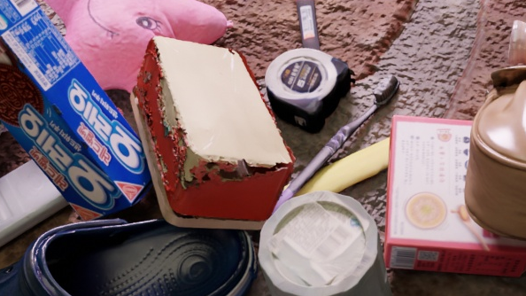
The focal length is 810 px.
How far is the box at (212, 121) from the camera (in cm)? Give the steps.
Edges: (209, 44), (209, 228)
Physical size: about 14.1 cm
Size in the image = 228 - 44 = 184 px
Depth = focal length * physical size / size in the image = 810 * 14.1 / 184 = 62.1 cm
